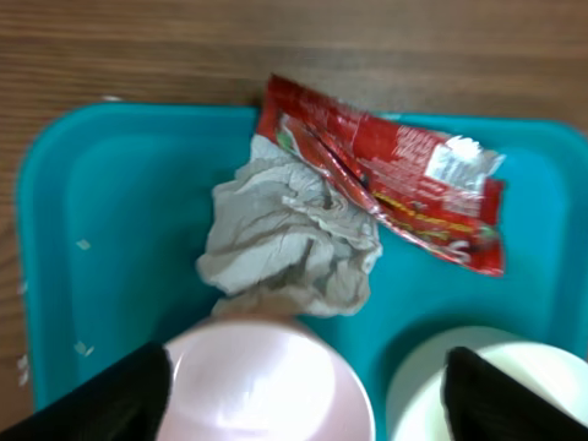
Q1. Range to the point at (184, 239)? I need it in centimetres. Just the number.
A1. 21.4

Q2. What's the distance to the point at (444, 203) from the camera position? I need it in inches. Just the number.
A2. 8.0

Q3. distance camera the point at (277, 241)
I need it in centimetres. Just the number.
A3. 18.0

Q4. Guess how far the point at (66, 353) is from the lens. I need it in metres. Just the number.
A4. 0.217

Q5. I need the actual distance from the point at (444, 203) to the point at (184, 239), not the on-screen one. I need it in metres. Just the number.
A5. 0.137

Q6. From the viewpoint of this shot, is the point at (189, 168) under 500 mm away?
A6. Yes

